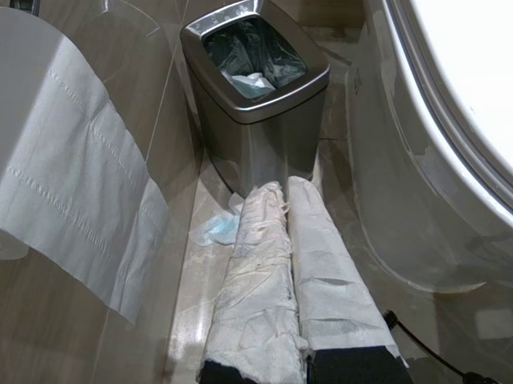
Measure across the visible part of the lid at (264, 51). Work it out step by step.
True size ~ 18.5 cm
Opposite edges: (203, 86), (303, 30)
Apparent size = sqrt((303 - 203)**2 + (86 - 30)**2) = 115 px
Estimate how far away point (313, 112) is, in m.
0.642
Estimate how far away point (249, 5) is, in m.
0.683
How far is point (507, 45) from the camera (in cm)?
36.9
